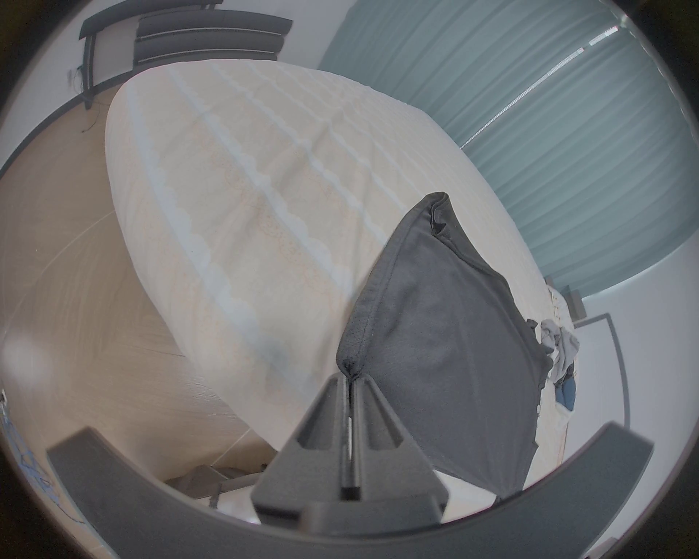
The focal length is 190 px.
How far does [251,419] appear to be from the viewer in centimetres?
10.4

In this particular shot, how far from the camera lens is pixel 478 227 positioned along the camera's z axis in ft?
1.283

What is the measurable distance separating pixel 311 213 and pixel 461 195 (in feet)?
1.441

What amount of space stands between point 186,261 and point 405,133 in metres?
0.536

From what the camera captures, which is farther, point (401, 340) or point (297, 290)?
point (401, 340)

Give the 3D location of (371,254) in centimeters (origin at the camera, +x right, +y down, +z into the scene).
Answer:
(2.2, -2.5, 18.0)

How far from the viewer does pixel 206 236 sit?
0.364 feet

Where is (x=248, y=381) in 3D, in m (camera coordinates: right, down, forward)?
(-0.063, 0.064, 0.102)

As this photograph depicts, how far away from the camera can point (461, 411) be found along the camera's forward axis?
162 mm

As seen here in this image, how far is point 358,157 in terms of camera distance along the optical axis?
23.4 centimetres

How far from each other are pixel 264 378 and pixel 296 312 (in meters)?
0.049

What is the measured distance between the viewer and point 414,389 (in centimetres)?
14.7

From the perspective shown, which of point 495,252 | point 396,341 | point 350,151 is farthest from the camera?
point 495,252

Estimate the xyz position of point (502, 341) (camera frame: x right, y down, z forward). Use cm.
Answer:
(26.0, 10.5, 25.4)

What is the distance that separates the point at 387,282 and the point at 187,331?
0.520 feet

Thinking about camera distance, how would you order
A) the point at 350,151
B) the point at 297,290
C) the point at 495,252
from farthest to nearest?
the point at 495,252 → the point at 350,151 → the point at 297,290

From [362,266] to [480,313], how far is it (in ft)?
0.697

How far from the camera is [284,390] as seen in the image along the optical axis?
10.7 centimetres

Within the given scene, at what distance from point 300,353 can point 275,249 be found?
3.03 inches

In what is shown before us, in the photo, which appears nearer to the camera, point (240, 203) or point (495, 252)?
point (240, 203)

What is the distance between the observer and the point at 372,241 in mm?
187

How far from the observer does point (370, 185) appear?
222 millimetres

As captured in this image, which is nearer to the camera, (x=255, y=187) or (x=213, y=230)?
(x=213, y=230)
